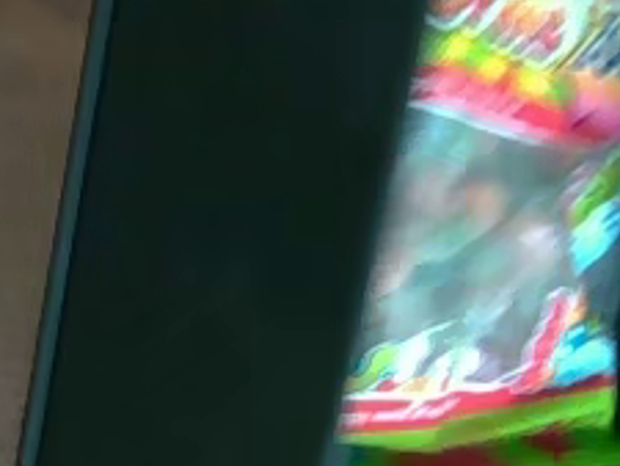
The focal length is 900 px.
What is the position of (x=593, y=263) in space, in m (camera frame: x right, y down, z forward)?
(0.072, 0.008, 0.257)

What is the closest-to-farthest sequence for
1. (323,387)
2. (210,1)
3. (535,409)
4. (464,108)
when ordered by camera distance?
(323,387) → (210,1) → (464,108) → (535,409)

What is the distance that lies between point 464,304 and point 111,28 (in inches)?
4.30

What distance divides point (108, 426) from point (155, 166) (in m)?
0.048

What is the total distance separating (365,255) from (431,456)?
127mm

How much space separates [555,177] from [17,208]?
0.137 metres

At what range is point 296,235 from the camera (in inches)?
5.05

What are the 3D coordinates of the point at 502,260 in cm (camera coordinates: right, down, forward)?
(4.5, 0.7, 23.3)

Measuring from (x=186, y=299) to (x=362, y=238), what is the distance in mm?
38

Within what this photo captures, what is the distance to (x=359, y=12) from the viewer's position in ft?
0.403

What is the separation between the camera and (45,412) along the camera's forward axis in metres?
0.175

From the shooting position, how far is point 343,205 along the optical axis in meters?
0.122

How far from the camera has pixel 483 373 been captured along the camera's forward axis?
235mm

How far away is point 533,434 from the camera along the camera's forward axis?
0.843 ft

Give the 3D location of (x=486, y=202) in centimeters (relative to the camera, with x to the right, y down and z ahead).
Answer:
(4.0, -0.7, 22.5)

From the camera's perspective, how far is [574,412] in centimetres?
26.6

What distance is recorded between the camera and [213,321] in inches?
5.50

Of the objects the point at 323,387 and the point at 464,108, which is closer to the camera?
the point at 323,387

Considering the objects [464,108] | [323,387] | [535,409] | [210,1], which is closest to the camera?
[323,387]

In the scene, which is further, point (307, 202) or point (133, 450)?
point (133, 450)

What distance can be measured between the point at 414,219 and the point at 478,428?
0.063 meters

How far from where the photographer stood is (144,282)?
15.4cm

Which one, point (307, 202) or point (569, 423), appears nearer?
point (307, 202)
